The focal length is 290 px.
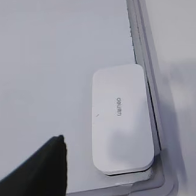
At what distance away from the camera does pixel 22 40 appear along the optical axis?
438 millimetres

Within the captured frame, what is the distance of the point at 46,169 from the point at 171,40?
12.70 inches

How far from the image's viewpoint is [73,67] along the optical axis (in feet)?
1.265

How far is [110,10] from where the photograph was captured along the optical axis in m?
0.437

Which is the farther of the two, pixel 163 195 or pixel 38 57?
pixel 38 57

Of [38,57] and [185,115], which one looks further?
[38,57]

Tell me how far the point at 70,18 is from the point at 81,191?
10.35 inches

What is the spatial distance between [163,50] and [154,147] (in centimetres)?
14.5

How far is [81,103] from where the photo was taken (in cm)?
35.1

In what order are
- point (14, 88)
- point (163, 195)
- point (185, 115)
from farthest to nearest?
point (14, 88) → point (185, 115) → point (163, 195)

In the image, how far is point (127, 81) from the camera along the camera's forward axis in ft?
1.070

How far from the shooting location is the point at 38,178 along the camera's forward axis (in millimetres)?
91

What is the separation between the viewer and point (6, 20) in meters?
0.475

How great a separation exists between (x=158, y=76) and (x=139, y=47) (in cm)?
5.3

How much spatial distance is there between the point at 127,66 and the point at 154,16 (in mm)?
119

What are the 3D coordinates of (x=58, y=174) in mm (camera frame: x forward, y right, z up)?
(110, -14, -27)

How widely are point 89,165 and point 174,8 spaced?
25.9 cm

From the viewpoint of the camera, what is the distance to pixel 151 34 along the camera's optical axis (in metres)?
0.395

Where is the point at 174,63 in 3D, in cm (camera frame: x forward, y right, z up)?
(35.8, 9.5, 4.3)

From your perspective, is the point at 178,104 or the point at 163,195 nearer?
the point at 163,195

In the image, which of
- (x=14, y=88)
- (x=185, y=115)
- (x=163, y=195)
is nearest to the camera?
(x=163, y=195)

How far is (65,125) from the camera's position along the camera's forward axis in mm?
338

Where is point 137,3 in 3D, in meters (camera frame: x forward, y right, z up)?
(0.439, 0.060, 0.143)
